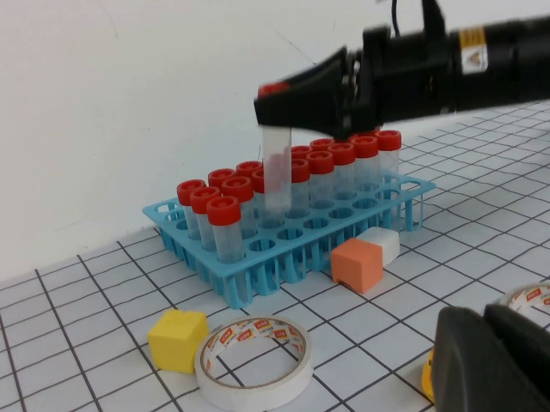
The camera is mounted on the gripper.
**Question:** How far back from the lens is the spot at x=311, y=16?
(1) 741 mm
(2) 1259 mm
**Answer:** (1) 741 mm

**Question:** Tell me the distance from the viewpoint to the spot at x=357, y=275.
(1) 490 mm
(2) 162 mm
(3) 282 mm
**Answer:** (1) 490 mm

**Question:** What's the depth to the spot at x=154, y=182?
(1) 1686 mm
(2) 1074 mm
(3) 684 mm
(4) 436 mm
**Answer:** (3) 684 mm

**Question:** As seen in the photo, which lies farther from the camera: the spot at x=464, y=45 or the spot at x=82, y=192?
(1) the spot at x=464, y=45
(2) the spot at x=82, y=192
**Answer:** (2) the spot at x=82, y=192

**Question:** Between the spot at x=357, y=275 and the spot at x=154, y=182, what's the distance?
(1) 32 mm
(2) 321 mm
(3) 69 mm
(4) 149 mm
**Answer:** (2) 321 mm

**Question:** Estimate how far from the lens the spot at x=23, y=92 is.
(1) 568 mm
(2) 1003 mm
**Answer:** (1) 568 mm

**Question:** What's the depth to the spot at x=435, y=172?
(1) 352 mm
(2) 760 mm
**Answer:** (2) 760 mm

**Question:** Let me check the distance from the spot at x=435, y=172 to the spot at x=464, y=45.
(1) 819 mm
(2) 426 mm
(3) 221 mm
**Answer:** (2) 426 mm

